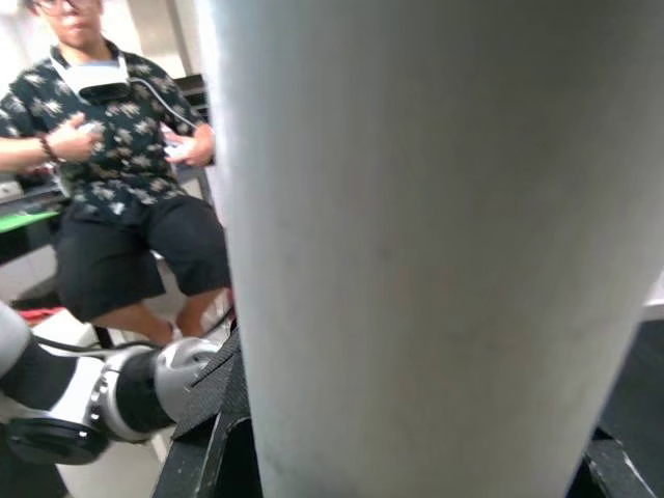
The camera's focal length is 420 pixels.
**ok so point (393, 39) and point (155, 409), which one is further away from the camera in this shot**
Point (155, 409)

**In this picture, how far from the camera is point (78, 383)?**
Around 31 centimetres

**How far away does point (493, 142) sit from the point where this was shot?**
Around 4 centimetres

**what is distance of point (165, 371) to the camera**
Around 29 centimetres

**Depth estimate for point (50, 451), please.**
Around 30 centimetres

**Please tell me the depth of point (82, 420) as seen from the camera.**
Around 30 centimetres

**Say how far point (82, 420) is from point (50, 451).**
Around 3 centimetres

